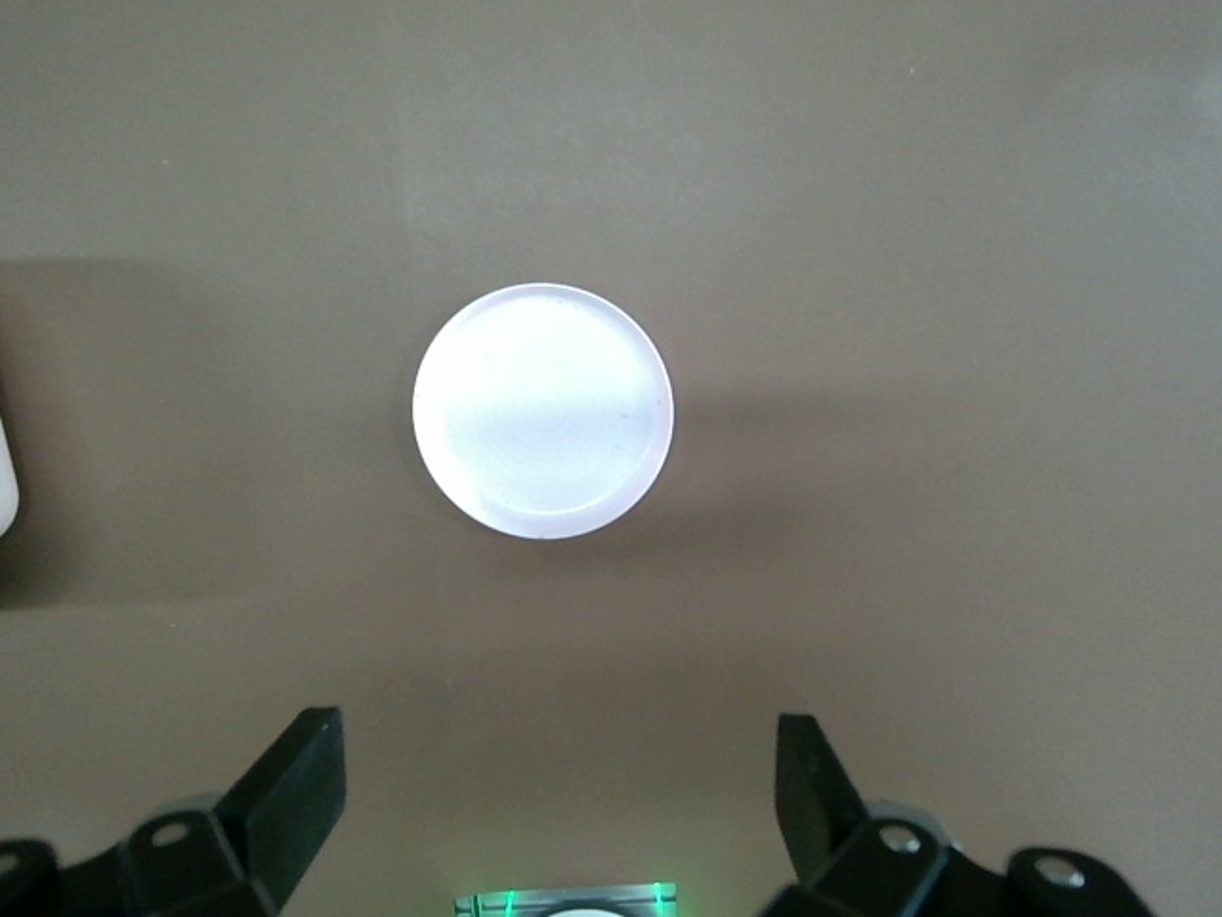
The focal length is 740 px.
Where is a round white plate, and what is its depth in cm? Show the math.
Pixel: (541, 402)
Edges: (451, 319), (635, 503)
Size in pixels = √((635 − 451)² + (503 − 319)²) = 260 px
Physical size ≈ 18.6 cm
Distance from the camera = focal length × physical size ÷ size in pixels = 740 × 18.6 ÷ 260 = 52.9 cm
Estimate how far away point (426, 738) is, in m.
0.61
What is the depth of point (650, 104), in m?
0.49
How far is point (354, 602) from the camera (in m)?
0.58
